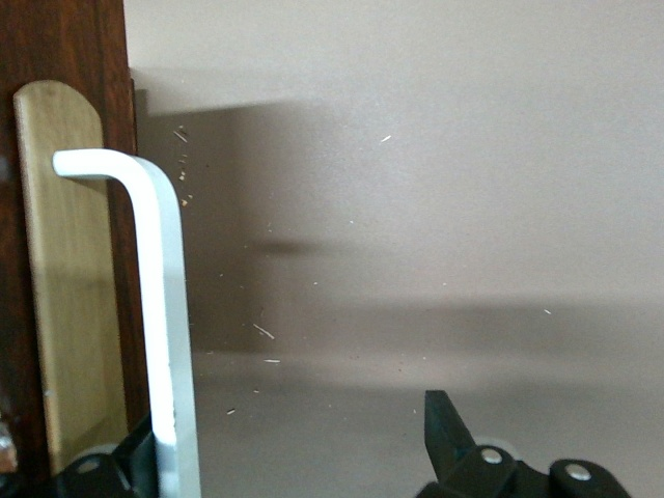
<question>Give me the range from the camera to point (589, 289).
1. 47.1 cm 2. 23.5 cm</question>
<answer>2.</answer>
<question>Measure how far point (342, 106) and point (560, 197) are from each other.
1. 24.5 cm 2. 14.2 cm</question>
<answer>2.</answer>
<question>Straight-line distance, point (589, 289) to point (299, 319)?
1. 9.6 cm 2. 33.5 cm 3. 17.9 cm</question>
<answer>3.</answer>
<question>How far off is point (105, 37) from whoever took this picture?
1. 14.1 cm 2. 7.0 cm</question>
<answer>1.</answer>
